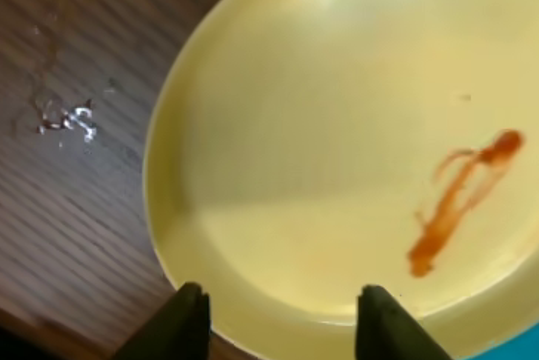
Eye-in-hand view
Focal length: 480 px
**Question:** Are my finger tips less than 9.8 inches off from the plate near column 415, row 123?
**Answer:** yes

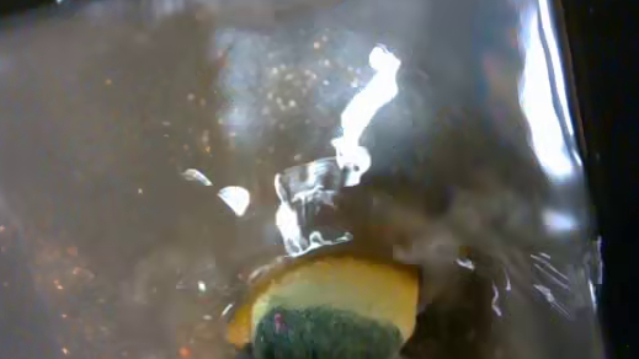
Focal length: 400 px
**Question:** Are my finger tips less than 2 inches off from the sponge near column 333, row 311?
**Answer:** yes

